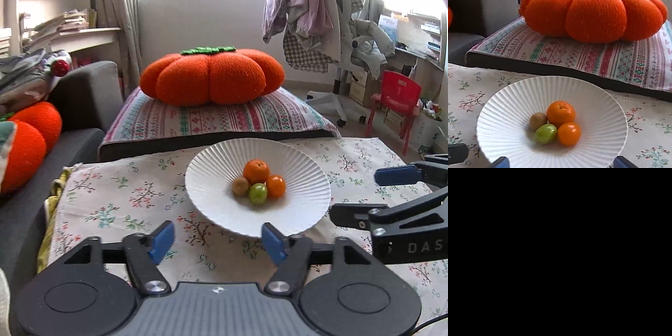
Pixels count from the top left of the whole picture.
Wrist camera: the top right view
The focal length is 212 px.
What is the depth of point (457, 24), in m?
0.605
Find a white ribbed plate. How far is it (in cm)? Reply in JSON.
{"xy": [506, 113], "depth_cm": 32.0}
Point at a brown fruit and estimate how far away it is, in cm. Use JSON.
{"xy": [538, 121], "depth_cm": 31.3}
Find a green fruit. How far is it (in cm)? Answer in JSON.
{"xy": [545, 133], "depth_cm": 29.2}
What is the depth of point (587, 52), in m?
0.426
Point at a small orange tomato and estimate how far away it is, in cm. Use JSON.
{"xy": [569, 134], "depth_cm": 29.0}
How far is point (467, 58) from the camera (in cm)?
48.0
